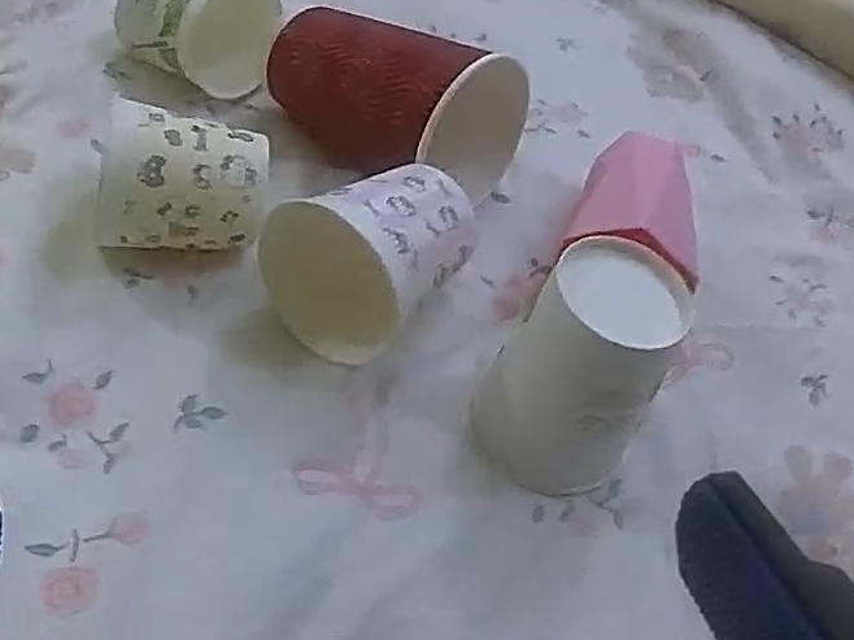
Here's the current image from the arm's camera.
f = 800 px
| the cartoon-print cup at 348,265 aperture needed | 6.0 centimeters |
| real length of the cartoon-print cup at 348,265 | 8.8 centimeters |
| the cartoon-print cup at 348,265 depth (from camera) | 30.0 centimeters |
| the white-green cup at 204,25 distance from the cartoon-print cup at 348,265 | 18.8 centimeters |
